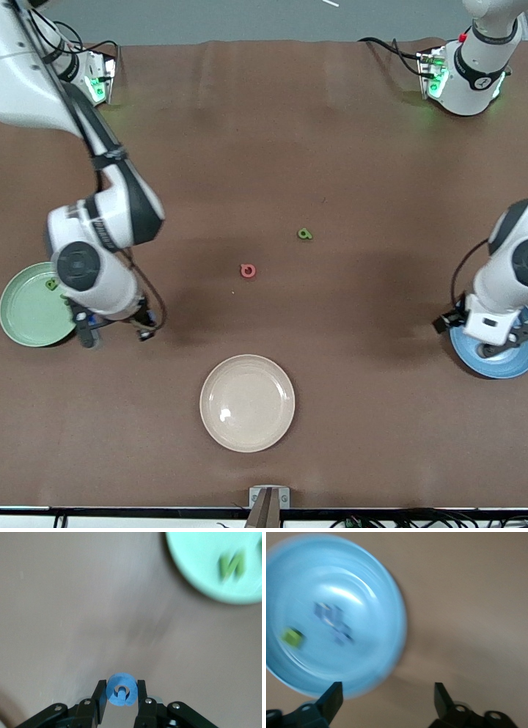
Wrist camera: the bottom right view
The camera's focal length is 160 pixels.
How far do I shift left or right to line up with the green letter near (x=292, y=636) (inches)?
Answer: Left: 5.3 inches.
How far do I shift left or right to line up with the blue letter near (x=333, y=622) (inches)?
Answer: Left: 3.0 inches.
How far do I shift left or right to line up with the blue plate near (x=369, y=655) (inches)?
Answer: Left: 1.1 inches.
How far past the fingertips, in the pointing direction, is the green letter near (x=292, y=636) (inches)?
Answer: 2.2 inches.
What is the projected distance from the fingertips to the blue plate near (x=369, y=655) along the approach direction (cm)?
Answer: 5.0 centimeters.
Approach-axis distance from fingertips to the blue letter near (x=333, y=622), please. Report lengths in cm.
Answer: 5.3 centimeters.
